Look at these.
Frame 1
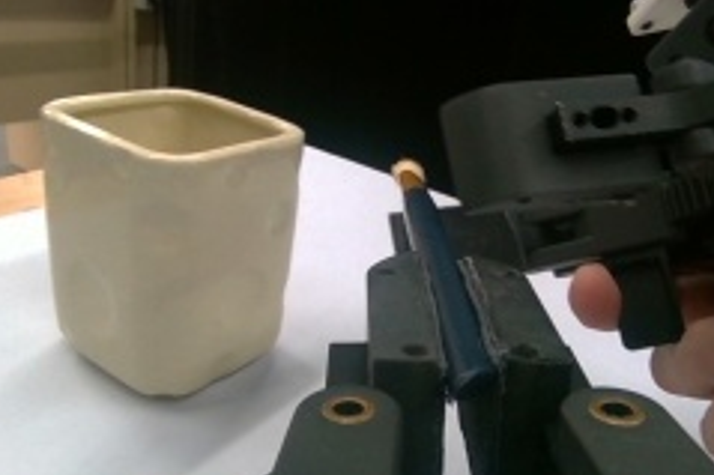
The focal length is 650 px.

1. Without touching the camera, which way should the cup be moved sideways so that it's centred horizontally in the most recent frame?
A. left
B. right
B
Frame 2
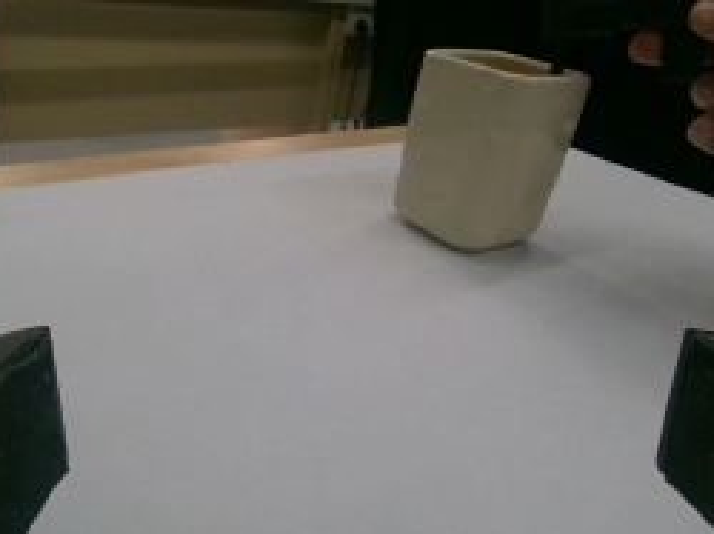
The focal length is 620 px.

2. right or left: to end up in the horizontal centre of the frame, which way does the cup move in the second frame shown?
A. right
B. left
B
